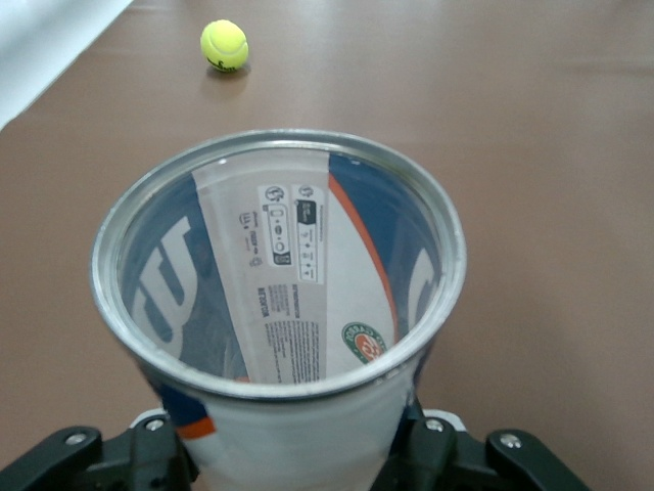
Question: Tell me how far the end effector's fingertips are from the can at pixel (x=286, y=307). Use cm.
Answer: Close to 3.9 centimetres.

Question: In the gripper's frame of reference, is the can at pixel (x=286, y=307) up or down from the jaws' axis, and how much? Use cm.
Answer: It's 3.8 centimetres up in the gripper's frame.

